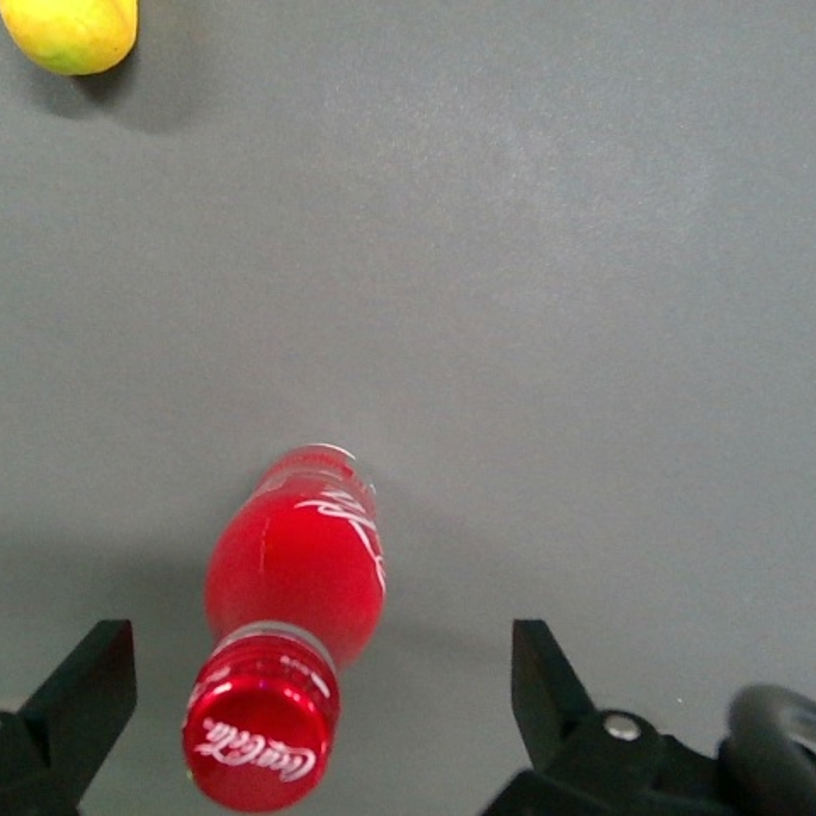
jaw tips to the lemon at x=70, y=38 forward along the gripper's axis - 11 cm.
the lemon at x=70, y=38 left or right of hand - Left.
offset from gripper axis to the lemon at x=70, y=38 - Left: 10 cm / up: 18 cm.
